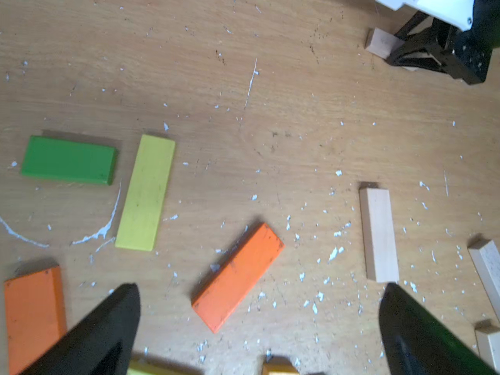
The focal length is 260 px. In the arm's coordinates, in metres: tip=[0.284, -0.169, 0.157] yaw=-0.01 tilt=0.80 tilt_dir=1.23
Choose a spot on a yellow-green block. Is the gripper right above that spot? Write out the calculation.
Yellow-green block: pixel (135, 236)
Spot straight below the gripper: (199, 256)
Gap right in the picture ≈ -0.053 m
Gap up in the picture ≈ 0.016 m
Picture right, in the arm's axes = (cos(yaw), sin(yaw)) = (cos(-0.01), sin(-0.01)) = (1.000, -0.010)
Picture up, in the arm's axes = (-sin(yaw), cos(yaw)) = (0.010, 1.000)
Move = gap right × picture right + gap up × picture up = -0.053 × (1.000, -0.010) + 0.016 × (0.010, 1.000) = (-0.053, 0.017) m
New position = tip + move = (0.284, -0.169) + (-0.053, 0.017) = (0.231, -0.152) m
Distance to move = √((-0.053)² + 0.017²) = 0.056 m
Lined up (within 0.02 m)? 0.056 ≥ 0.02, so no
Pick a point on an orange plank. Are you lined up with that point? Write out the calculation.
Orange plank: pixel (222, 294)
Spot straight below the gripper: (199, 256)
Gap right in the picture ≈ 0.019 m
Gap up in the picture ≈ -0.027 m
Picture right, in the arm's axes = (cos(yaw), sin(yaw)) = (cos(-0.01), sin(-0.01)) = (1.000, -0.010)
Picture up, in the arm's axes = (-sin(yaw), cos(yaw)) = (0.010, 1.000)
Move = gap right × picture right + gap up × picture up = 0.019 × (1.000, -0.010) + (-0.027) × (0.010, 1.000) = (0.019, -0.027) m
New position = tip + move = (0.284, -0.169) + (0.019, -0.027) = (0.303, -0.196) m
Distance to move = √(0.019² + (-0.027)²) = 0.033 m
Lined up (within 0.02 m)? 0.033 ≥ 0.02, so no
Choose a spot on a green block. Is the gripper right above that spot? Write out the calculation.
Green block: pixel (65, 160)
Spot straight below the gripper: (199, 256)
Gap right in the picture ≈ -0.111 m
Gap up in the picture ≈ 0.071 m
Picture right, in the arm's axes = (cos(yaw), sin(yaw)) = (cos(-0.01), sin(-0.01)) = (1.000, -0.010)
Picture up, in the arm's axes = (-sin(yaw), cos(yaw)) = (0.010, 1.000)
Move = gap right × picture right + gap up × picture up = -0.111 × (1.000, -0.010) + 0.071 × (0.010, 1.000) = (-0.110, 0.072) m
New position = tip + move = (0.284, -0.169) + (-0.110, 0.072) = (0.174, -0.097) m
Distance to move = √((-0.110)² + 0.072²) = 0.131 m
Lined up (within 0.02 m)? 0.131 ≥ 0.02, so no
